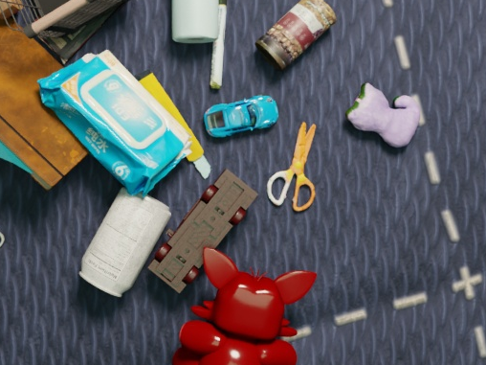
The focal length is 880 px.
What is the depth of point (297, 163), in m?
1.227
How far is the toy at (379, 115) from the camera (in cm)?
122.6
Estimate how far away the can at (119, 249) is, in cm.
119.2
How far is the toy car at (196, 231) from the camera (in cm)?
120.2
